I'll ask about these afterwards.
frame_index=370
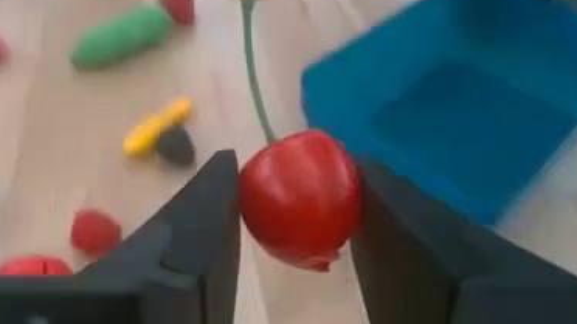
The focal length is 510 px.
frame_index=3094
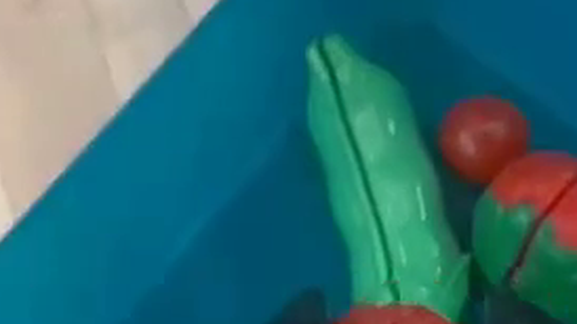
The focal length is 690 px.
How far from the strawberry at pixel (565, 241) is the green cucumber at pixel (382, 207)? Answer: ~0.048 m
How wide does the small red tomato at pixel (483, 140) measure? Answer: ~0.026 m
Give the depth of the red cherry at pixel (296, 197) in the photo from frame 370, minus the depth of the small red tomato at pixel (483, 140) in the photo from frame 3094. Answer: -0.103 m
